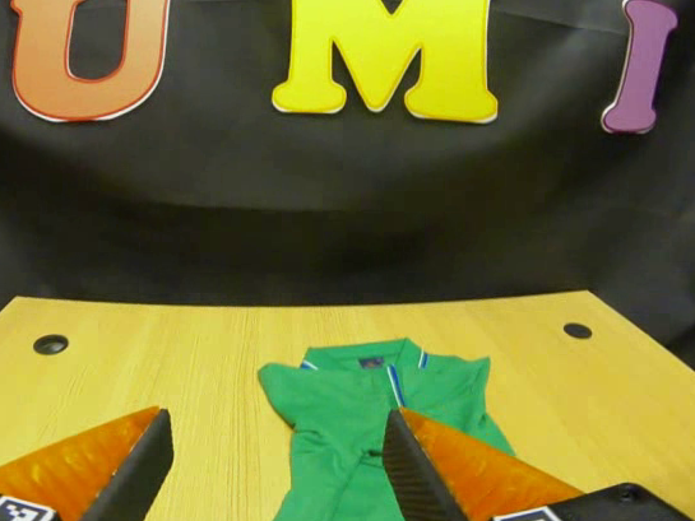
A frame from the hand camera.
Prompt: Could you figure out which of point (575, 213) and the table at pixel (129, 375) is farther away?
Response: point (575, 213)

Prompt: Which of point (403, 297) and point (115, 47) is at the front, depth-wise?
Response: point (115, 47)

Prompt: In this image, is point (334, 466) over 6.4 inches away from the camera?
Response: yes

Prompt: How far back from the lens is point (497, 171), in inches? Just the number.
Response: 24.5

